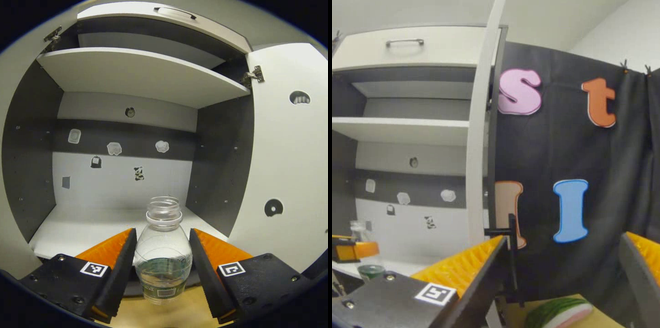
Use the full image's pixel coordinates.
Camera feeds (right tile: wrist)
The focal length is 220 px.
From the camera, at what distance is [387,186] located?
0.70 meters

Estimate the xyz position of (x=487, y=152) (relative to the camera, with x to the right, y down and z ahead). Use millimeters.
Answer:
(-18, -25, 423)

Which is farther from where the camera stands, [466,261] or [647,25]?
[647,25]

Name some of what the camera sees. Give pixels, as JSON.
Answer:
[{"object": "watermelon-slice toy", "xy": [555, 317]}]

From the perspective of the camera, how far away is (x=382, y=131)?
1.609 ft

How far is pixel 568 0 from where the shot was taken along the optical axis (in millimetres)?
1224

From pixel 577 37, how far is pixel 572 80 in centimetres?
138.8

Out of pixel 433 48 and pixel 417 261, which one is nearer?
pixel 433 48

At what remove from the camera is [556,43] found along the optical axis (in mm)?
1861

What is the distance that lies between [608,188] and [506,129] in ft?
1.67

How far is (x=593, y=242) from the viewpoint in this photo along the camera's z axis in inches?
31.77

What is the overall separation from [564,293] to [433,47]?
1.10 metres

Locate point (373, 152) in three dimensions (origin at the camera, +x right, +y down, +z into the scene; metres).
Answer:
(-0.437, -0.033, 0.684)

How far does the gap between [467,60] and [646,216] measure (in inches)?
39.23

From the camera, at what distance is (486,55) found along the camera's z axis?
0.21 metres

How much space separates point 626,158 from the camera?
32.69 inches

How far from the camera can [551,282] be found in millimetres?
785

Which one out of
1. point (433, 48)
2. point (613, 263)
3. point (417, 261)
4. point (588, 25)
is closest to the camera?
point (433, 48)
